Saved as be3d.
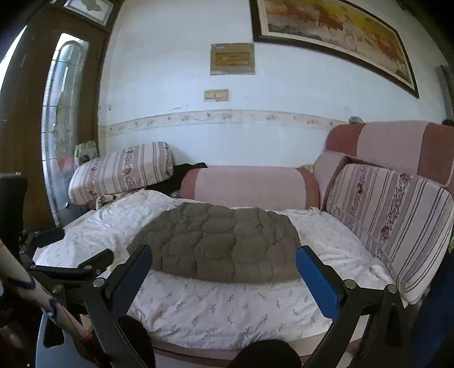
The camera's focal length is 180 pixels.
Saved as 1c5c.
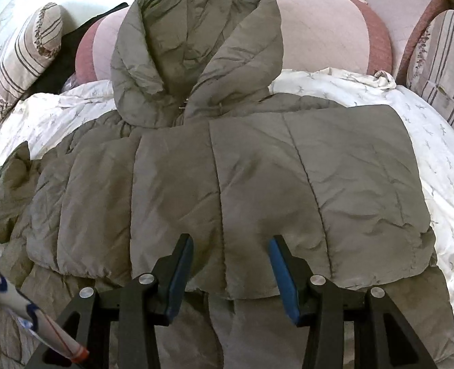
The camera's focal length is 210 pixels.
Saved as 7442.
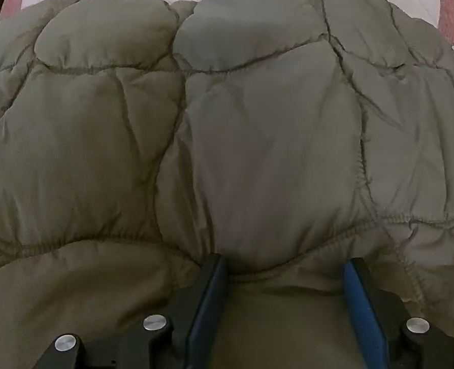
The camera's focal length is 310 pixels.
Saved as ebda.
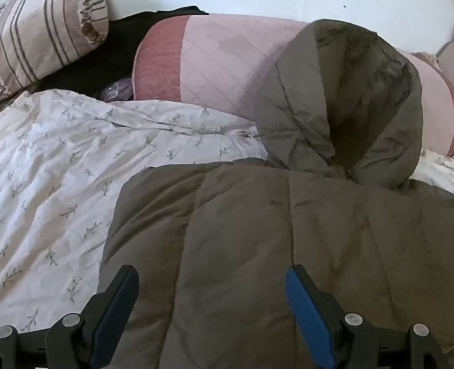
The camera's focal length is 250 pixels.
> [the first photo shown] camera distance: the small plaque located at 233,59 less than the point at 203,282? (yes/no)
No.
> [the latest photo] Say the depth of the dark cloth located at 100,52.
43.1 centimeters.
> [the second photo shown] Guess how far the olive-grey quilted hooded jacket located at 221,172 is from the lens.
16.2 centimeters.
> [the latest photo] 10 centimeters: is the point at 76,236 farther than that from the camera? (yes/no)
Yes.
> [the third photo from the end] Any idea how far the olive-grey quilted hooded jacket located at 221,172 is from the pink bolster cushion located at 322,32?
39.5 centimeters.
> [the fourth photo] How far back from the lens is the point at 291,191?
19.3 centimeters.
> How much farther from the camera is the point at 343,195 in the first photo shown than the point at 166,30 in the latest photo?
32.8 centimeters.
